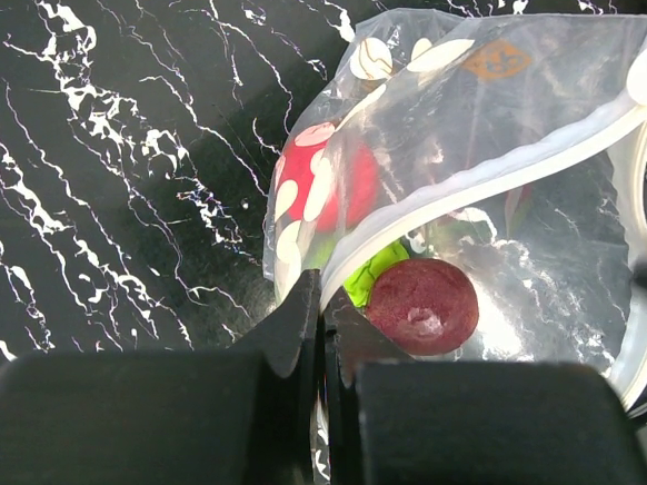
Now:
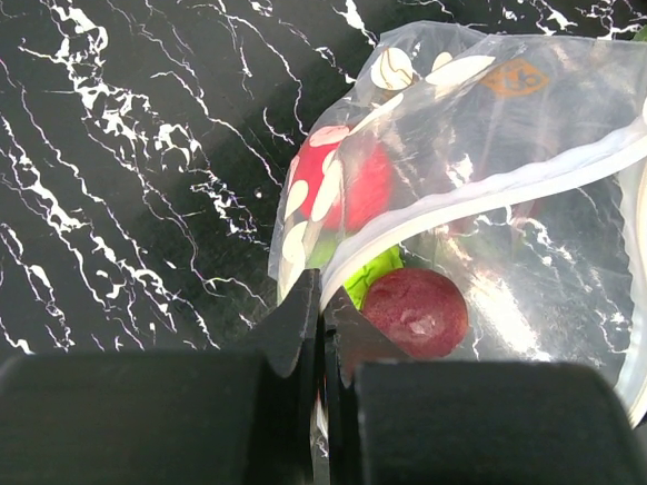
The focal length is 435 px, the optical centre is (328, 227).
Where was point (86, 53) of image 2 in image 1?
[73, 53]
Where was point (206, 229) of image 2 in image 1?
[191, 238]
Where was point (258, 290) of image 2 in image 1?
[241, 301]
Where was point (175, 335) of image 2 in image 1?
[156, 341]
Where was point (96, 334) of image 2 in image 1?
[76, 337]
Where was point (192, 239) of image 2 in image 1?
[177, 247]
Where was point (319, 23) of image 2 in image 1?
[312, 36]
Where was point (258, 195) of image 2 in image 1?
[245, 205]
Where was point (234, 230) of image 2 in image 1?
[219, 240]
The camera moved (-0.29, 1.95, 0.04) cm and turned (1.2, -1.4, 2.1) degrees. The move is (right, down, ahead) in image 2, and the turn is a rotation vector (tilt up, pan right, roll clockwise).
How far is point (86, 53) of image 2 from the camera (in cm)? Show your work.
In image 1: (73, 53)
Lens distortion: small
Corrected for the turn = (73, 53) rotated by (-1.2, 1.4, -2.1) degrees = (83, 75)
Shift in y = 75 − 53 = 22 px
Pixels from centre = 75 − 227 = -152 px
Depth = (focal length × move down − pixels from centre × move ahead) / shift = (435 × 1.95 − (-152) × 0.04) / 22 = (848.25 − (-6.08)) / 22 = 854.33 / 22 = 38.8 cm
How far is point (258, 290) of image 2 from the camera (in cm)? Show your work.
In image 1: (241, 301)
Lens distortion: small
Corrected for the turn = (241, 301) rotated by (-1.2, 1.4, -2.1) degrees = (255, 313)
Shift in y = 313 − 290 = 23 px
Pixels from centre = 313 − 227 = 86 px
Depth = (focal length × move down − pixels from centre × move ahead) / shift = (435 × 1.95 − 86 × 0.04) / 23 = (848.25 − 3.44) / 23 = 844.81 / 23 = 36.7 cm
